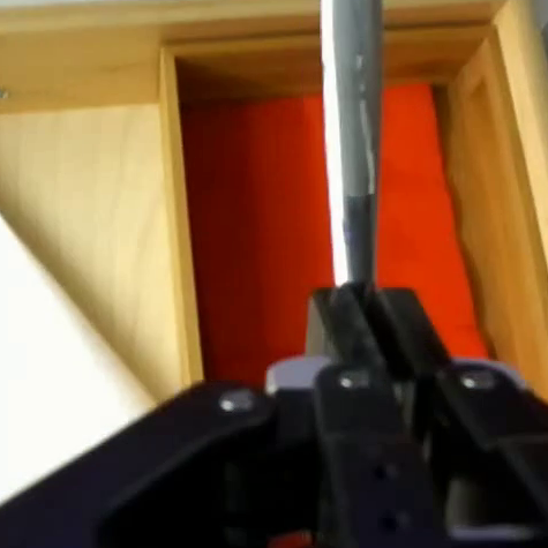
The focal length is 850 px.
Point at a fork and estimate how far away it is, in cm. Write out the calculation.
Pixel: (354, 76)
Edge pixels: (323, 84), (382, 82)
Apparent size = √((382 − 323)² + (84 − 82)²) = 59 px
True size ≈ 1.1 cm
Distance from the camera = focal length × true size ÷ apparent size = 850 × 1.1 ÷ 59 = 15.8 cm
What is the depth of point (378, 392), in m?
0.125
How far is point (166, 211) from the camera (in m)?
0.416
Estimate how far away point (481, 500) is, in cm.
11.2
